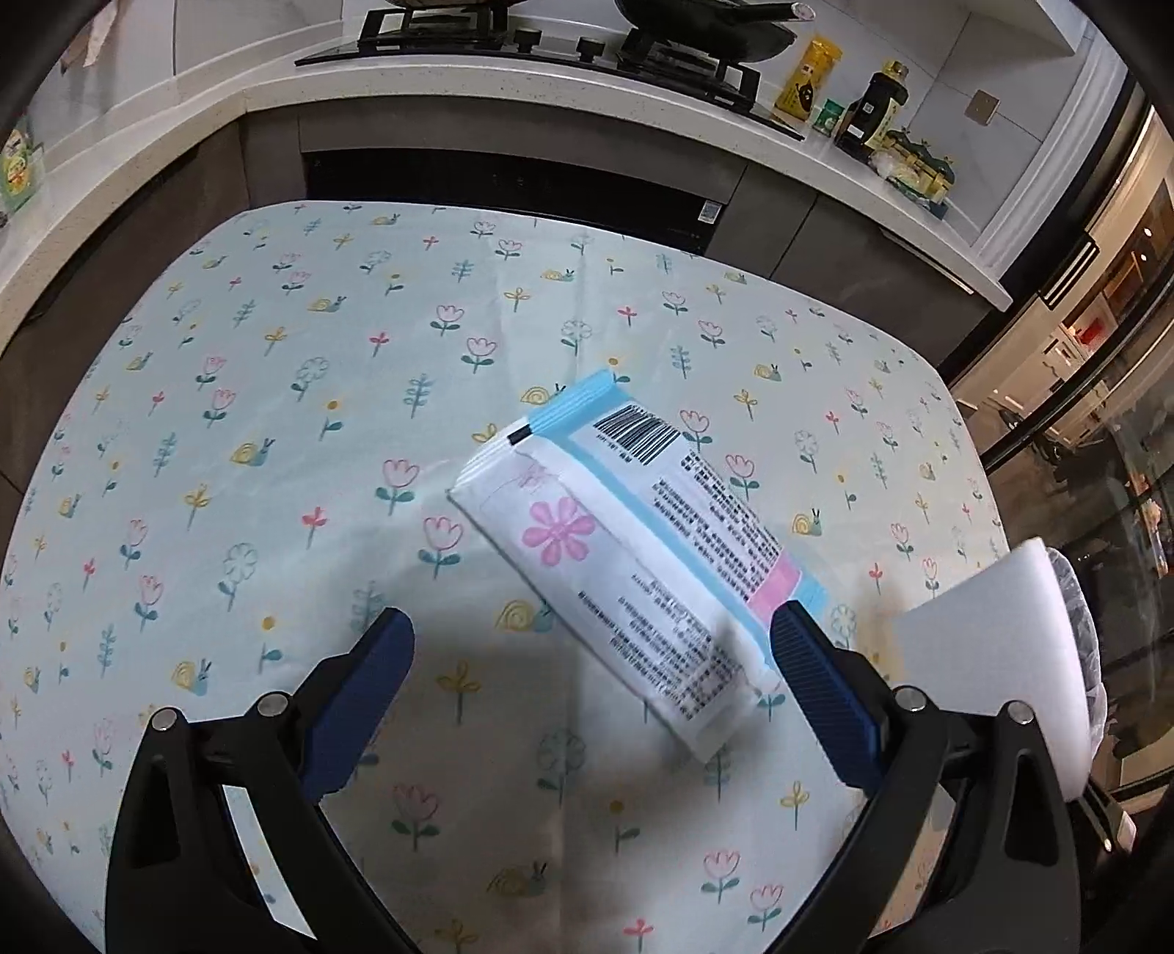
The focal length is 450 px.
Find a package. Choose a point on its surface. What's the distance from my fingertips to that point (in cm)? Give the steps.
Where the fingertips would meet: pixel (587, 594), depth ≈ 13.1 cm
Package: pixel (593, 494), depth ≈ 15.2 cm
Forward = object depth - fingertip depth = 15.2 - 13.1 = 2.1 cm
Right of the fingertips ≈ 0.2 cm
Down from the fingertips ≈ -2.9 cm
Distance = √(forward² + right² + down²) = √(2.1² + 0.2² + (-2.9)²) = 3.6 cm
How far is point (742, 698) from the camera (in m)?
0.131
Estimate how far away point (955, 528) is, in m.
0.225
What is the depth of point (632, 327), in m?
0.237
